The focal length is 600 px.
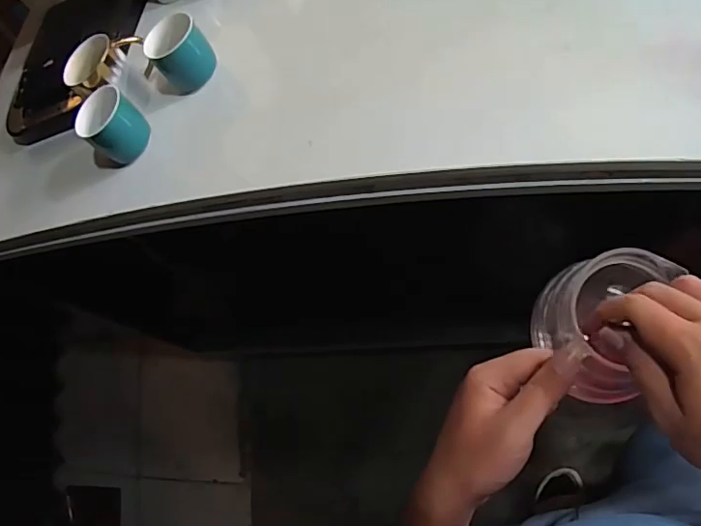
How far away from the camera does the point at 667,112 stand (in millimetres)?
502

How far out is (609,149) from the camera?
20.20 inches

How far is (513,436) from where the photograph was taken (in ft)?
1.036

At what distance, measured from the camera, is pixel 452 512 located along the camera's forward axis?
334 mm

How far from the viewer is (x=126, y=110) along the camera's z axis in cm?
67.0
